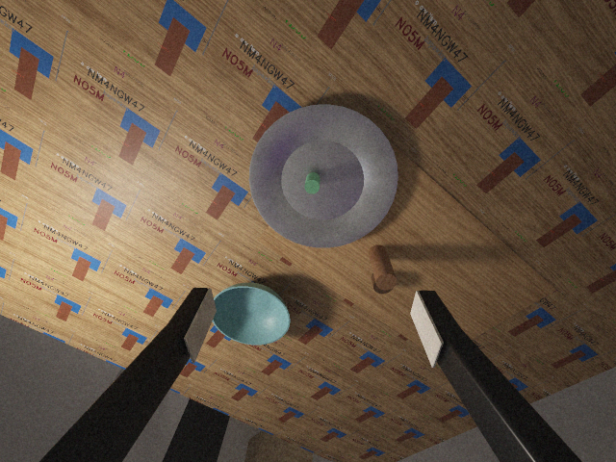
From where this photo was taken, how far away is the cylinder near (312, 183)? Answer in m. Its depth is about 0.381 m.
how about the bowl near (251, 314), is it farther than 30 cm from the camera Yes.
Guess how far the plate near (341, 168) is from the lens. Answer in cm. 40.4 cm, roughly.
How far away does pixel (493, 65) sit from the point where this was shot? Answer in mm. It's roughly 336 mm from the lens.
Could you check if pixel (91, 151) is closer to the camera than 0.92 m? Yes.
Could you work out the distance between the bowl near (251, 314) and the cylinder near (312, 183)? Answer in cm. That's roughly 32.7 cm.
